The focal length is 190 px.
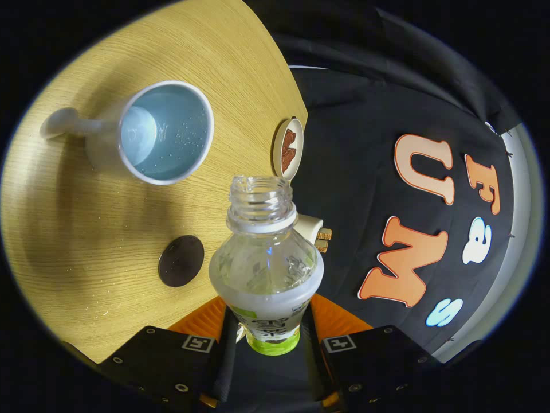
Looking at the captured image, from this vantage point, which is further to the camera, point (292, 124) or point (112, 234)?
point (292, 124)

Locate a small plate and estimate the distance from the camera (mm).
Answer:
(287, 149), 533 mm

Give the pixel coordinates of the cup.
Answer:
(167, 132)

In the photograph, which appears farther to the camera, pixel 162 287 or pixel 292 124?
pixel 292 124

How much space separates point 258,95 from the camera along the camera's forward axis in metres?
0.326

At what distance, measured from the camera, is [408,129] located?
55.6 centimetres

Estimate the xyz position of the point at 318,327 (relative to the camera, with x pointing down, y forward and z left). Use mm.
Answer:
(77, 82, -25)

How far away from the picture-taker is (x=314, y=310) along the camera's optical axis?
4.03 inches

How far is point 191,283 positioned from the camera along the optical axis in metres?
0.281

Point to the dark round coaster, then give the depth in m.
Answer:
(181, 261), 0.250 m

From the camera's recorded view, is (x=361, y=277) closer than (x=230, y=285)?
No

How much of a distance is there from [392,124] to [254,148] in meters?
0.608

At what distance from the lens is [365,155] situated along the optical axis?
0.613m

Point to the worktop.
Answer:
(89, 275)

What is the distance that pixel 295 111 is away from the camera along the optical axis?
0.550 m

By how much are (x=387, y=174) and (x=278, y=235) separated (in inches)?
25.87

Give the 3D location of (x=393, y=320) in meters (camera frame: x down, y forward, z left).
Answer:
(0.507, 0.488, -0.474)

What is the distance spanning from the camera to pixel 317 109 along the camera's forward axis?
693mm

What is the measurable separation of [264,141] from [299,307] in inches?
15.81

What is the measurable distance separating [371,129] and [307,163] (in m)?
0.310

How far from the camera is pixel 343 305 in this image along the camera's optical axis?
1.866 feet
